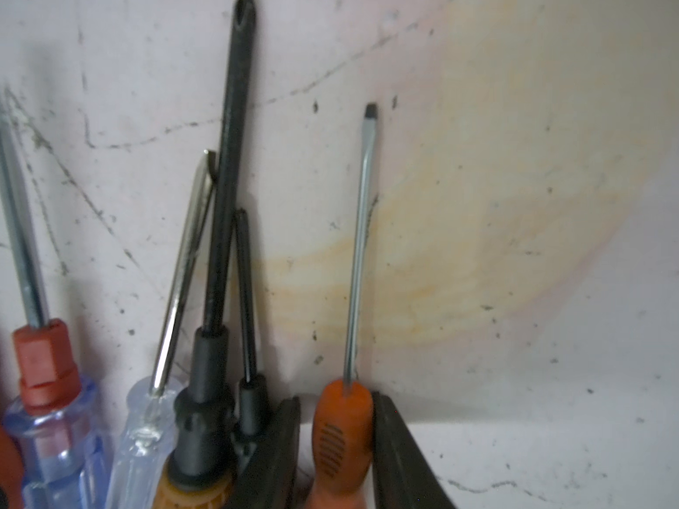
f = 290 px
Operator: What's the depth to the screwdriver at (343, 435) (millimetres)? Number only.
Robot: 81
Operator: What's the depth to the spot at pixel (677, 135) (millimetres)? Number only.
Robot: 75
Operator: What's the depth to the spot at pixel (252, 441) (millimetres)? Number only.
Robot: 87
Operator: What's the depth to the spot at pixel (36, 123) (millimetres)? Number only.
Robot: 76
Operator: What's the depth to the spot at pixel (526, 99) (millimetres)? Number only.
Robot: 73
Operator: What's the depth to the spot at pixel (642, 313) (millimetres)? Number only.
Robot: 87
